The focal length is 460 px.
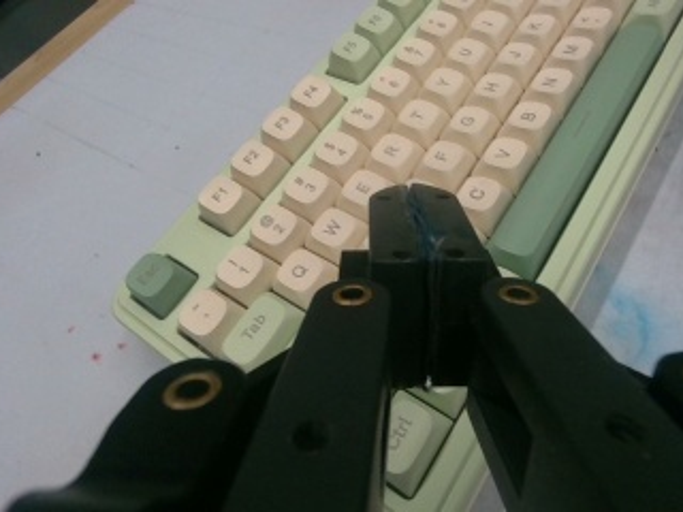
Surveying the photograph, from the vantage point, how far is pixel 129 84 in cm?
31.8

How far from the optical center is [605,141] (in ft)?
0.497

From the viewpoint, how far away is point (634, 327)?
0.462 feet

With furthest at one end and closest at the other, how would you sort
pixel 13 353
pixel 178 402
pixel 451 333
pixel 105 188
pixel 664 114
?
1. pixel 105 188
2. pixel 13 353
3. pixel 664 114
4. pixel 451 333
5. pixel 178 402

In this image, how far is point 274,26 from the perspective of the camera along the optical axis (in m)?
0.300

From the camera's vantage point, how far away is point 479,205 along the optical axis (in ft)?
0.484

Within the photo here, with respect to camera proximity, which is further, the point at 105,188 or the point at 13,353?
the point at 105,188

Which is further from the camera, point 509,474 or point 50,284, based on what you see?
point 50,284

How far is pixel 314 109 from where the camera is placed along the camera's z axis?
0.188m

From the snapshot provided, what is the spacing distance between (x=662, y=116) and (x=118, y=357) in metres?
0.233

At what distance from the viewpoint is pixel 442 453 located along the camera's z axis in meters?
0.122

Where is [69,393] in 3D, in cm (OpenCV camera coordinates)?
(-11.2, 5.7, 20.1)

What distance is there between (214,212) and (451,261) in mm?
115

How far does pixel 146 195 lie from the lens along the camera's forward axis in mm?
253

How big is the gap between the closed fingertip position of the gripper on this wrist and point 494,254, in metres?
0.048

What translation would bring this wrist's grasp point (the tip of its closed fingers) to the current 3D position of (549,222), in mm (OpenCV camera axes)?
(50, -6, 32)

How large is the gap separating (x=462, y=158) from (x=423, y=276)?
89mm

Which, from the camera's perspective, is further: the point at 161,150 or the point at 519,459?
the point at 161,150

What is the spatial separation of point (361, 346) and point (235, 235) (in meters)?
0.120

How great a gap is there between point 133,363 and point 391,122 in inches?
5.66

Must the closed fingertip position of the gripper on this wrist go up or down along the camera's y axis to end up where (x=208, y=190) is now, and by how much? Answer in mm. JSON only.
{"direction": "up", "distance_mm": 20}

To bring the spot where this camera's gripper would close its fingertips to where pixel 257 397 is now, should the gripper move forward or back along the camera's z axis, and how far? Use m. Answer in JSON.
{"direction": "back", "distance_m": 0.039}

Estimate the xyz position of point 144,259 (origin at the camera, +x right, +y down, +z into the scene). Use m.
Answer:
(-0.069, 0.001, 0.170)

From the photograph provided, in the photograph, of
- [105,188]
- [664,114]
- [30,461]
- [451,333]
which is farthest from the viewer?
[105,188]

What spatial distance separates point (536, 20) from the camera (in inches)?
7.20

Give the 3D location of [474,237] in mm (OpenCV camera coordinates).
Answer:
(26, -4, 89)

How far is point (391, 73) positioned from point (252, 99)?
108 millimetres
